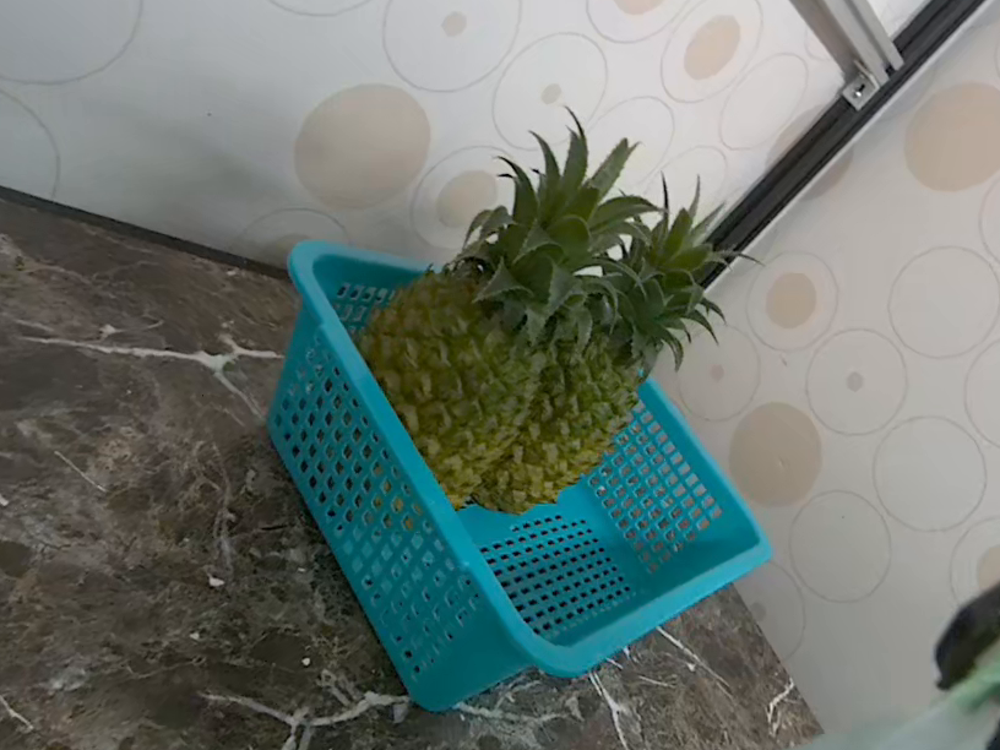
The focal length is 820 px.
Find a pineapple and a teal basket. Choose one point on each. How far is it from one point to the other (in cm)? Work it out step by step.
Pineapple: at (653, 302), depth ~ 53.1 cm
Teal basket: at (489, 592), depth ~ 36.8 cm
Offset across the image ~ 15.9 cm
Depth offset = 53.1 - 36.8 = 16.3 cm
Distance = sqrt(offset across the image**2 + depth offset**2) = sqrt(15.9**2 + 16.3**2) = 22.8 cm
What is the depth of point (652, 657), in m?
0.64
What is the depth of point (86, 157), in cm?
52.2
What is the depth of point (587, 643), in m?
0.39
